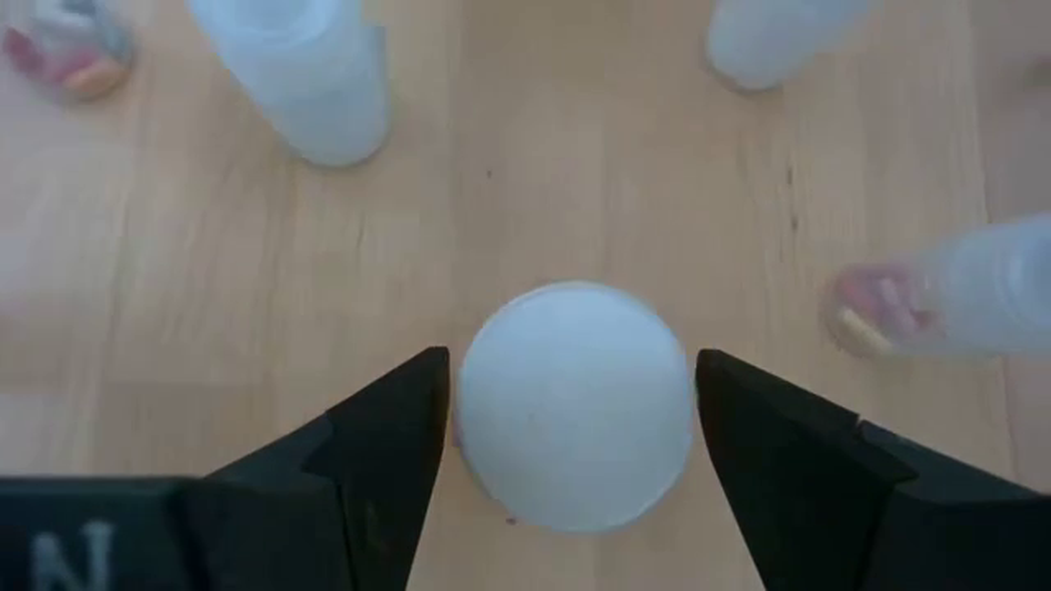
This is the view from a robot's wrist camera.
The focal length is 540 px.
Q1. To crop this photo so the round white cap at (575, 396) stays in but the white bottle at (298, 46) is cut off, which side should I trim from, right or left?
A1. left

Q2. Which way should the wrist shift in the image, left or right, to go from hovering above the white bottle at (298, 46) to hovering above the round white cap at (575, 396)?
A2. right

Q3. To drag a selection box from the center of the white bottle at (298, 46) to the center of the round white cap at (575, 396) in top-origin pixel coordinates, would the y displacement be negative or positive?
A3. positive

